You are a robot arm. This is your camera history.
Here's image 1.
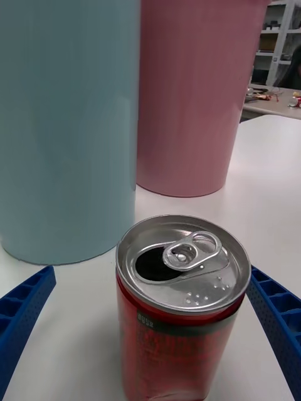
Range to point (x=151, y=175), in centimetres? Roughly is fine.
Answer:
33
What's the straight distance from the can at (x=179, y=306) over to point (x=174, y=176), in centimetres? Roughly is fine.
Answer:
25
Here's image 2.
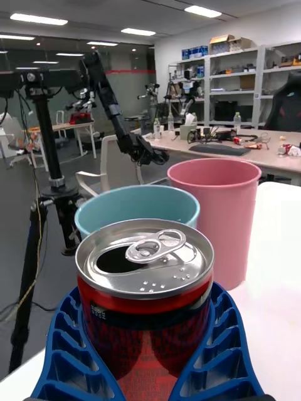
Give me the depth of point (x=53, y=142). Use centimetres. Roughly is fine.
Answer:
66
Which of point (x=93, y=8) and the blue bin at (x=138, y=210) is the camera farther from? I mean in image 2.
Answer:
point (x=93, y=8)
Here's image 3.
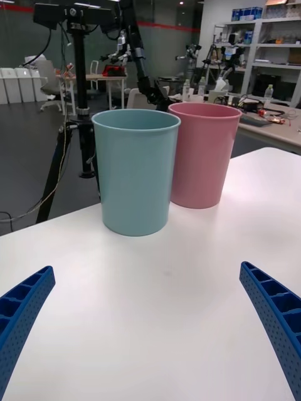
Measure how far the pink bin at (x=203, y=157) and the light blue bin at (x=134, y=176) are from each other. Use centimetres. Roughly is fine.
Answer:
18
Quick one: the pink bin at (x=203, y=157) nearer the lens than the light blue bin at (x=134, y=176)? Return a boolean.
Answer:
false
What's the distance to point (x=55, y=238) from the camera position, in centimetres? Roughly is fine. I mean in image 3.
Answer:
50
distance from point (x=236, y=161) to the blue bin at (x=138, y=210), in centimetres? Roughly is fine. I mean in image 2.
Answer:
23
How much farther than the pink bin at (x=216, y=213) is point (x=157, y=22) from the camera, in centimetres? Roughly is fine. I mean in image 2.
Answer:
576
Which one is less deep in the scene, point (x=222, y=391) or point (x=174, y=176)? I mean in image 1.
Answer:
point (x=222, y=391)
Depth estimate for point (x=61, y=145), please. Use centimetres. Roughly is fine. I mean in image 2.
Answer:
657
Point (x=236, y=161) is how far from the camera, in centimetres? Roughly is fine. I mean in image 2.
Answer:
49
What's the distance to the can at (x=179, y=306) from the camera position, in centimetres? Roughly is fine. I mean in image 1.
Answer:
8
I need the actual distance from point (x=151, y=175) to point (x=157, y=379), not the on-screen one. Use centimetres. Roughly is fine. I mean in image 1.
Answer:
25
